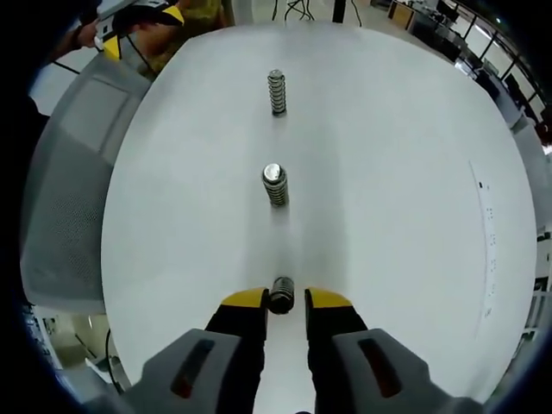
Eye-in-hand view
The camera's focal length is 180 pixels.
Q1. Next: the spot at pixel (311, 112) or the spot at pixel (223, 270), which is closer to the camera?
A1. the spot at pixel (223, 270)

Q2. Based on this photo, what's the distance between the spot at pixel (207, 192) and the spot at pixel (225, 215)?
A2. around 3.1 centimeters

Q3. The spot at pixel (308, 128) is how far from the camera?
A3. around 18.2 centimeters

Q4. Estimate the camera's range to the spot at pixel (225, 215).
A4. around 16.3 centimeters

Q5. how far away is the spot at pixel (295, 147) from the spot at pixel (311, 112)
A5. around 5.5 centimeters

Q6. How far off is the spot at pixel (282, 203) from whoever took this picture?
A6. around 15.3 centimeters

Q7. What distance is the spot at pixel (295, 147) from the camera at?
A7. around 17.7 centimeters

Q8. What is the Euclidean distance between the spot at pixel (282, 203) and the spot at pixel (223, 270)?
A8. around 7.9 centimeters

